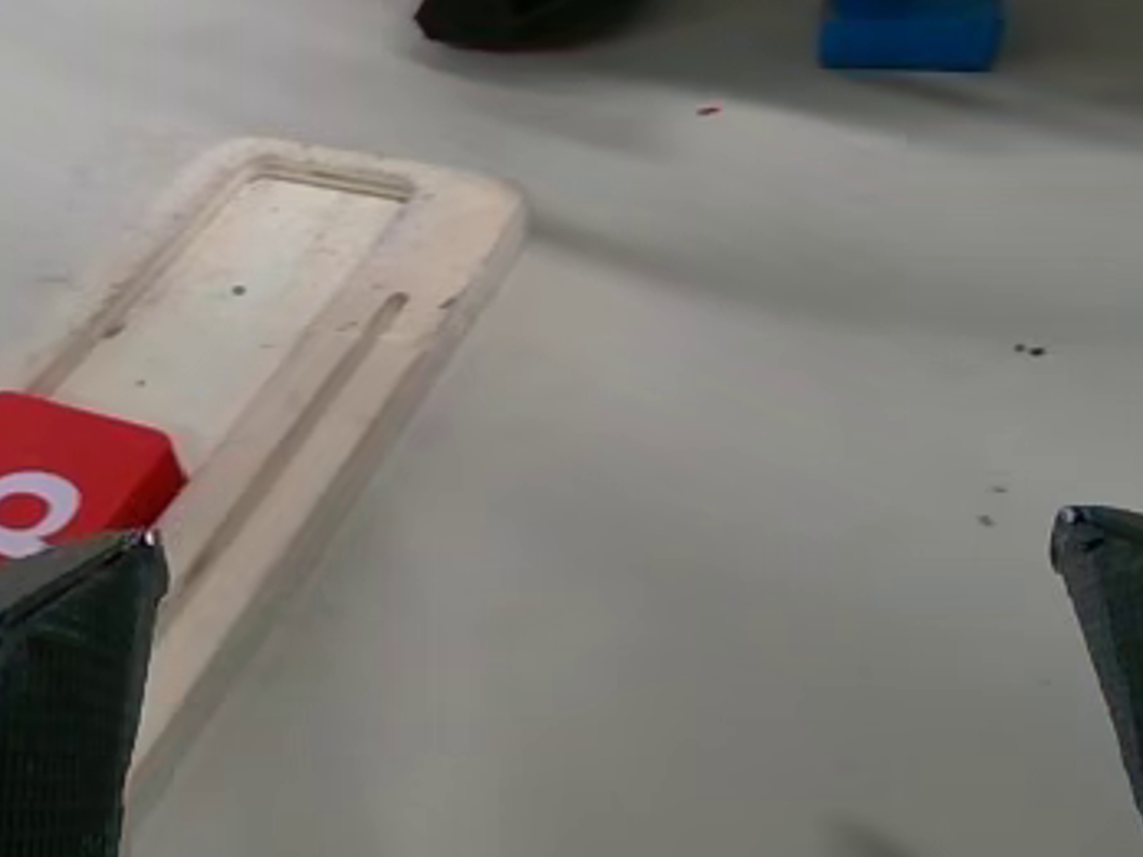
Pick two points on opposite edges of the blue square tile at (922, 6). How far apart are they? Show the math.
Actual span ≈ 2.9 cm
Edges: (826, 6), (1003, 6)
Span in the image = 1003 - 826 = 177 px
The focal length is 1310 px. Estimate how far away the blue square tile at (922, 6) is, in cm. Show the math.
Depth = focal length * actual span / span in the image = 1310 * 2.9 / 177 = 21.5 cm
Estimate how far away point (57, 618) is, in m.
0.082
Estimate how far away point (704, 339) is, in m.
0.181
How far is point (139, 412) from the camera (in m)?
0.181
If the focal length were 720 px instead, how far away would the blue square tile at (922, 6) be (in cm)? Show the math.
Depth = focal length * actual span / span in the image = 720 * 2.9 / 177 = 11.8 cm
